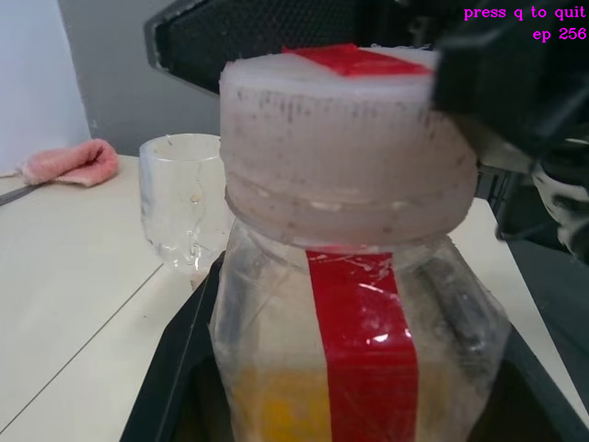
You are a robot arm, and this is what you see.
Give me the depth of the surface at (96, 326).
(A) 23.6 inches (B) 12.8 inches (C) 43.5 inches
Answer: (B)
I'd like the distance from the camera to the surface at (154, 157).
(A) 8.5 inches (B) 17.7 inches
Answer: (A)
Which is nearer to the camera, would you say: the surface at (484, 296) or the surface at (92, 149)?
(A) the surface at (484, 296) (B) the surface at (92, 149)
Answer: (A)
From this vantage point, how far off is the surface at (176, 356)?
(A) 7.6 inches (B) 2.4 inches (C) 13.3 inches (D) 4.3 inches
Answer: (B)
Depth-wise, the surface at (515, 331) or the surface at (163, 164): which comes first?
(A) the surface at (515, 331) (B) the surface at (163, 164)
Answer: (A)
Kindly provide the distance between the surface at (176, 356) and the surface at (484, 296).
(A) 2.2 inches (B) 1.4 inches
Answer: (A)
